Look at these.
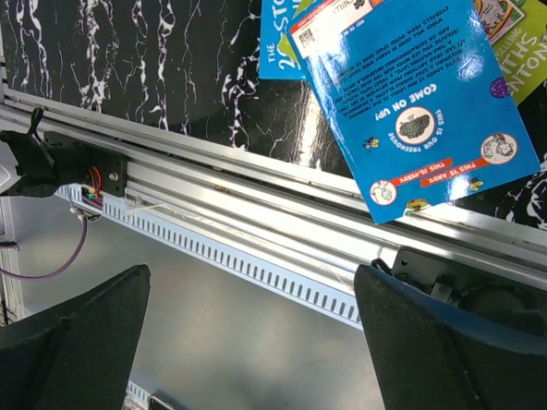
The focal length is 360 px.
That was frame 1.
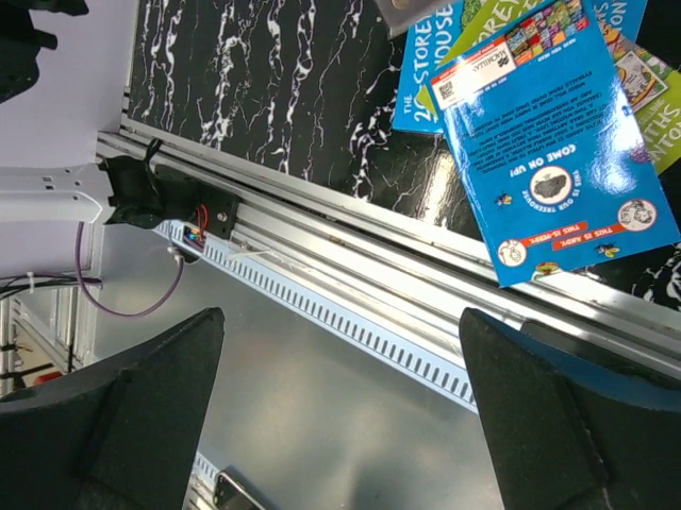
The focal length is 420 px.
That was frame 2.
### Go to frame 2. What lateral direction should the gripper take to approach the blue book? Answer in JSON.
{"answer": "right"}

